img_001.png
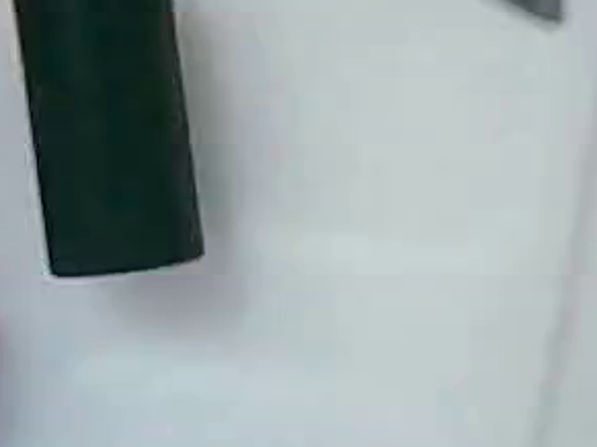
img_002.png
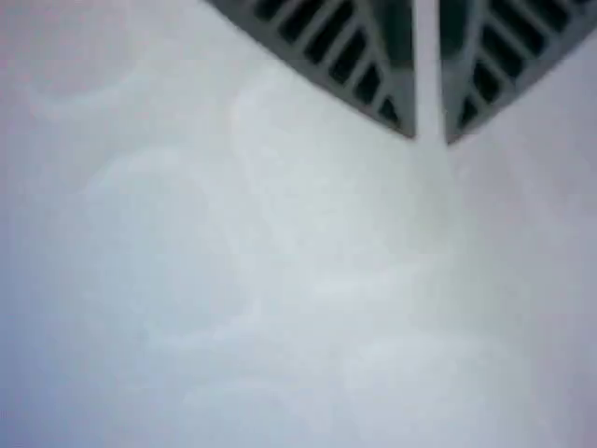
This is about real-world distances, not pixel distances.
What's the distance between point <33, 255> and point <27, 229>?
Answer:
0.3in
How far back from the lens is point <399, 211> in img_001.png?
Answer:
9.5in
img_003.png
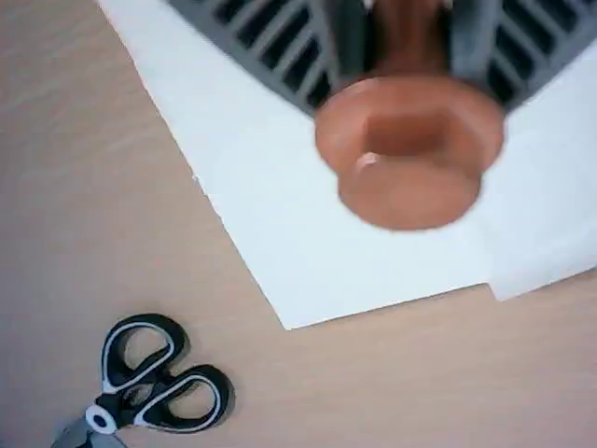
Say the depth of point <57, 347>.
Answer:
11.0in
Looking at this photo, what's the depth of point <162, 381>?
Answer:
10.2in
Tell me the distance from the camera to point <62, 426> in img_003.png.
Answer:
10.6in
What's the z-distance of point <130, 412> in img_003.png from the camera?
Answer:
10.1in
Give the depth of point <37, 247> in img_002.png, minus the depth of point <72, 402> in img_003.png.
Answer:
-5.5in
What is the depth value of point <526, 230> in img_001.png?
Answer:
9.5in
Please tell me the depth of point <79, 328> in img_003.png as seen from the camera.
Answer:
10.8in
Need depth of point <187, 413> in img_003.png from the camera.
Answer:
10.7in
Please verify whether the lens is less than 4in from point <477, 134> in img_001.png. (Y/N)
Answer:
N
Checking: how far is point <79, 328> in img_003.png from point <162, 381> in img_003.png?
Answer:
2.6in
